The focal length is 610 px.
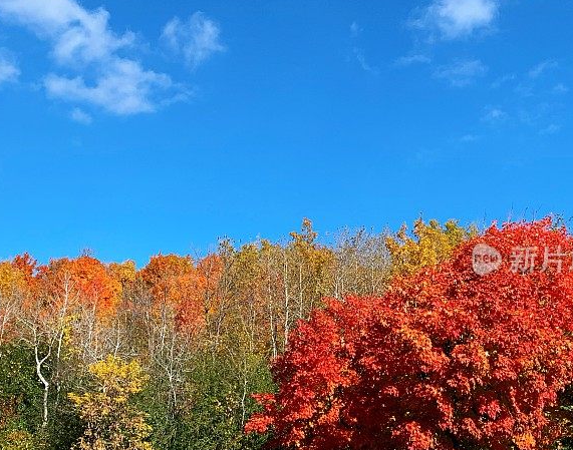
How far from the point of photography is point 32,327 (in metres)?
32.6

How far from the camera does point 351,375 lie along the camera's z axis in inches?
805

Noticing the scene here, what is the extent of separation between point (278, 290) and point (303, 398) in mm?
27396

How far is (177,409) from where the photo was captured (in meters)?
30.4

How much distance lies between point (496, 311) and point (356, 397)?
6008 millimetres

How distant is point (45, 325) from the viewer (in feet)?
113

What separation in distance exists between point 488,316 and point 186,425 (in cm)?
1706

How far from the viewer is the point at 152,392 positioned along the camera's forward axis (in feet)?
100

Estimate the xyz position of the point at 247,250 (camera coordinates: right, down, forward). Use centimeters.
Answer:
(-341, 222, 5359)

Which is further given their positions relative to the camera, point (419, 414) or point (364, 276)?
point (364, 276)

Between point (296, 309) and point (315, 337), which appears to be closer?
point (315, 337)

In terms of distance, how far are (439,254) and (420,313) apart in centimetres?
3004

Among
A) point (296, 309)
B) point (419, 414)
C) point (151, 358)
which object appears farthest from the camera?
point (296, 309)

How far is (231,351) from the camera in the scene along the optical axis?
36822 mm

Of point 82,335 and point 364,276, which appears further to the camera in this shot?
point 364,276

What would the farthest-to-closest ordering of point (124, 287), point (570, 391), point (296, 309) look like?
point (124, 287), point (296, 309), point (570, 391)

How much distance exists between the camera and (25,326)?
1532 inches

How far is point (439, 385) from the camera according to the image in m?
15.5

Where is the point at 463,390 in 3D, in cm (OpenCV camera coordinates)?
(445, 417, 1522)

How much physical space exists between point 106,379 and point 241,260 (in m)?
25.7

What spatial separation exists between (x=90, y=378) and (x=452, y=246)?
28307mm

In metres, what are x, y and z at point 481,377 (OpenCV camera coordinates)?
(4.86, 3.81, 15.08)

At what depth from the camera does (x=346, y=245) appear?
51.0 metres
